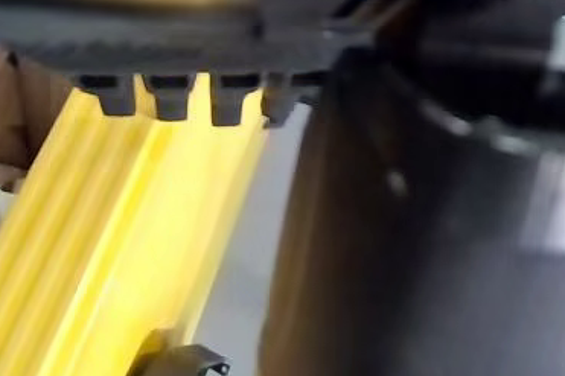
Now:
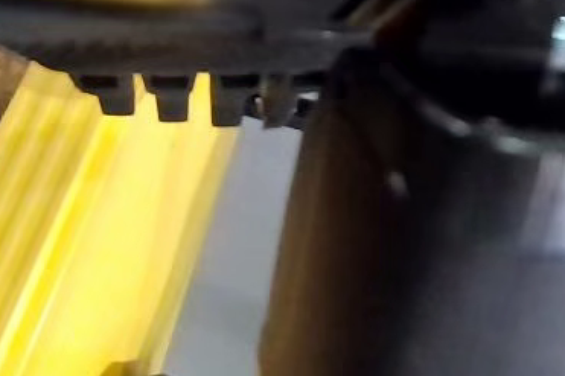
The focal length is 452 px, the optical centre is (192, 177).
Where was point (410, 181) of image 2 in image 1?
on the gripper
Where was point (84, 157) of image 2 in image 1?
[155, 133]
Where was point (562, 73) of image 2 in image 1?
on the gripper
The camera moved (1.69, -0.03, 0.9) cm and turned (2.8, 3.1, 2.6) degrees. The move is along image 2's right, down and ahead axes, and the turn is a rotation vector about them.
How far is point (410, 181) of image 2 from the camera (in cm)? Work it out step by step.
Match in image 1: it moves with the camera, so can't triangulate
Estimated depth: about 4.7 cm
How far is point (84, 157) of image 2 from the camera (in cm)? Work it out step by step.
Match in image 1: (155, 133)
Lens distortion: small
With the camera's turn undone = (155, 133) rotated by (-2.8, -3.1, -2.6) degrees = (129, 157)
Disparity in x = 129 - 84 = 45 px
Pixels from centre = 129 - 192 = -63 px
Depth = (focal length * move right - pixels from centre * move ahead) / disparity = (452 * 1.69 - (-63) * 0.9) / 45 = (763.88 - (-56.7)) / 45 = 820.58 / 45 = 18.2 cm
